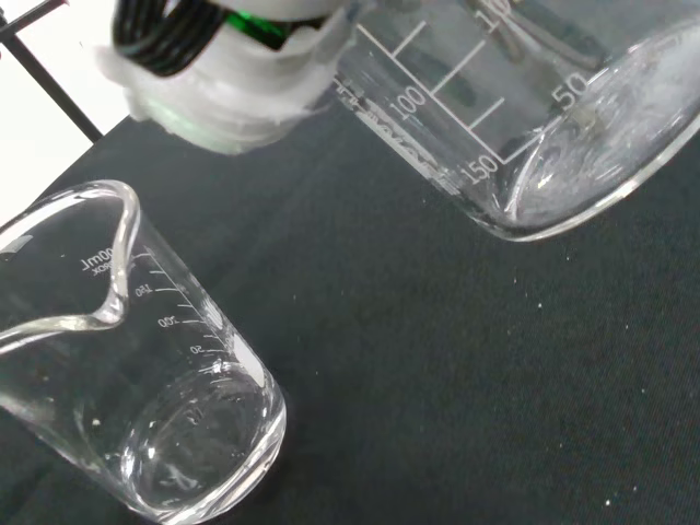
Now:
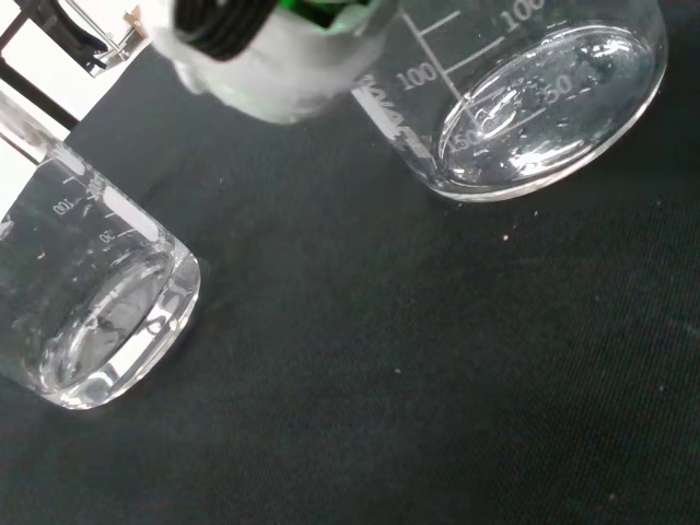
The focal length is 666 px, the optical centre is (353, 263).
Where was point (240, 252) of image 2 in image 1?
[325, 397]
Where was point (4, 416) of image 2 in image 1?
[59, 497]
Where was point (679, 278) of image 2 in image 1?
out of view
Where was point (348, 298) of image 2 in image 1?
[452, 504]
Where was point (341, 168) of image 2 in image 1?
[431, 343]
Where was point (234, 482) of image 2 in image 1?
out of view
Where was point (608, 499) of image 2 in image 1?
out of view
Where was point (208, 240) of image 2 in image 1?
[286, 367]
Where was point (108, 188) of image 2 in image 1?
[233, 335]
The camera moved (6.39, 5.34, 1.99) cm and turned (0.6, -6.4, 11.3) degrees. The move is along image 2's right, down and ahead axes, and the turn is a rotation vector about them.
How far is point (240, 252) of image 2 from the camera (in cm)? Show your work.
Match in image 1: (325, 397)
Lens distortion: small
With the camera's turn undone = (325, 397) rotated by (-0.6, 6.4, -11.3) degrees = (427, 400)
Shift in x = 427 - 240 = 187 px
Pixels from centre = 427 - 353 = 74 px
Depth = (focal length · move right - pixels from centre · move ahead) / shift = (666 · 6.39 - 74 · 1.99) / 187 = (4255.74 - 147.26) / 187 = 4108.48 / 187 = 22.0 cm
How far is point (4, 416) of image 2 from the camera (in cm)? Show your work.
Match in image 1: (59, 497)
Lens distortion: small
With the camera's turn undone = (59, 497) rotated by (-0.6, 6.4, -11.3) degrees = (192, 540)
Shift in x = 192 - 4 = 188 px
Pixels from centre = 192 - 353 = -161 px
Depth = (focal length · move right - pixels from centre · move ahead) / shift = (666 · 6.39 - (-161) · 1.99) / 188 = (4255.74 - (-320.39)) / 188 = 4576.13 / 188 = 24.3 cm
